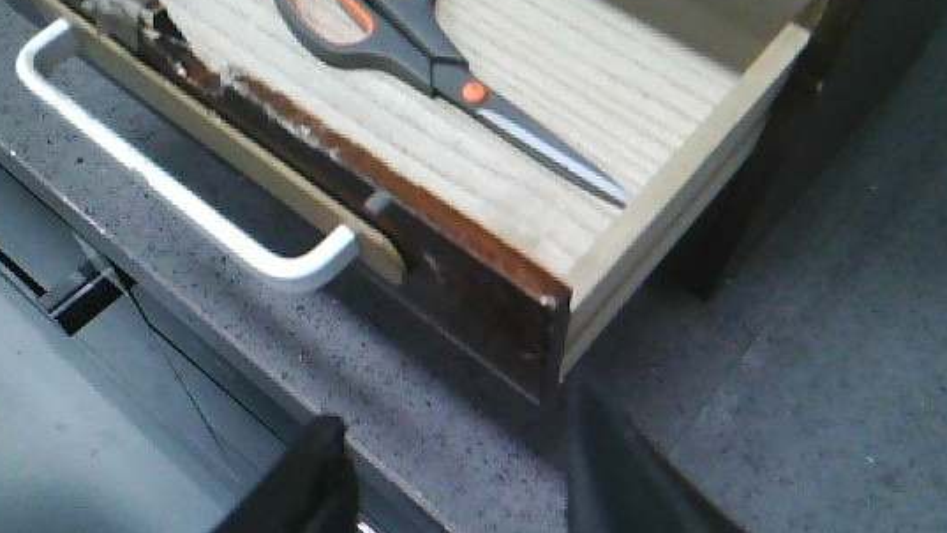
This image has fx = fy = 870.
the drawer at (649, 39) side-to-side offset from the gripper axis: right: 82 mm
fingertip centering move for the white handle at (53, 45): left: 160 mm and up: 20 mm
jaw alignment to the scissors: left: 23 mm and up: 18 mm
the scissors forward separation from the jaw tips along the gripper's pointing direction: 277 mm
the white handle at (53, 45) distance to camera: 344 mm
Vertical direction from the tool axis to the drawer in wrist view: up
